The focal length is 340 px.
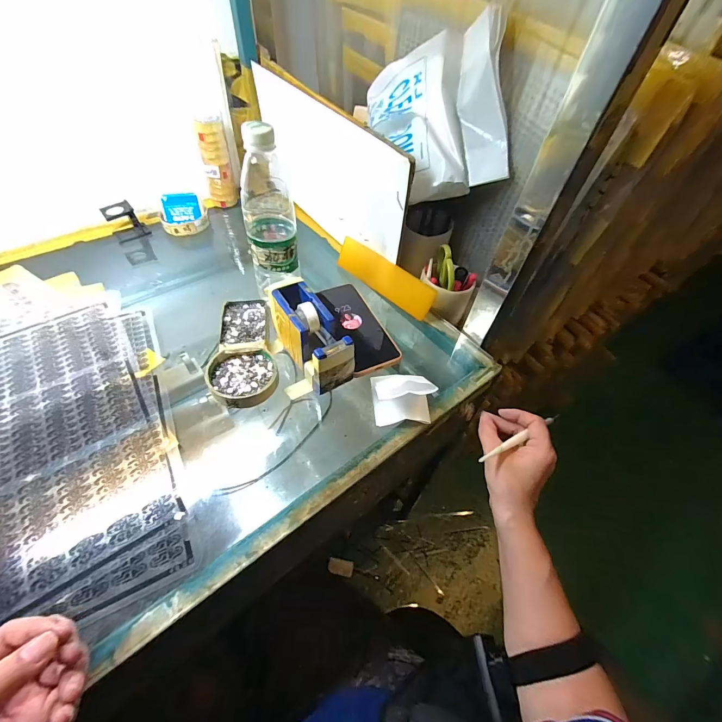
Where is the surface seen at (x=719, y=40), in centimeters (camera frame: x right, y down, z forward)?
(29.7, -26.6, 27.9)

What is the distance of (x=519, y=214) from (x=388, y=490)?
0.906 meters

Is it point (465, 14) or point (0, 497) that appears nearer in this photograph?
point (0, 497)

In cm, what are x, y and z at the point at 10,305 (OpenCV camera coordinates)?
(-47.2, -7.5, 45.3)

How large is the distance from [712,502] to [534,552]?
1.381m

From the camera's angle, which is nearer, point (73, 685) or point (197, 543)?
point (73, 685)

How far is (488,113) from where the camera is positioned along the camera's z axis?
15.63 inches

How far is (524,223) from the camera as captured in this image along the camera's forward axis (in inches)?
13.74

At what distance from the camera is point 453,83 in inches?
16.54

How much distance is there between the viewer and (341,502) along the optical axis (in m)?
1.027

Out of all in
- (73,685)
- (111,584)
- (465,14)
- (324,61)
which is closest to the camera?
(73,685)

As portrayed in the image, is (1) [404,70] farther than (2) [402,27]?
No

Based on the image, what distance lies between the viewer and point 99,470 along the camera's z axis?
32.7 centimetres

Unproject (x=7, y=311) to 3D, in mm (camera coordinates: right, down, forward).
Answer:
(-471, -66, 448)

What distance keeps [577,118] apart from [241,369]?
16.30 inches

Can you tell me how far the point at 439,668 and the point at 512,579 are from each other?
0.186 metres

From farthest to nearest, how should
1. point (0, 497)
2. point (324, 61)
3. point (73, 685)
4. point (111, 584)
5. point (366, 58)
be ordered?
point (324, 61) > point (366, 58) > point (0, 497) > point (111, 584) > point (73, 685)

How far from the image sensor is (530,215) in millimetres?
341

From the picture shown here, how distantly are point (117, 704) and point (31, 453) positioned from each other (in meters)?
0.311

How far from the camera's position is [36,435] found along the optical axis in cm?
34.7

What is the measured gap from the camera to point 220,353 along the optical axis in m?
0.418

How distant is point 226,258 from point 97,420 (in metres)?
0.516

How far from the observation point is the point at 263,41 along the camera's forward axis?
0.661 meters
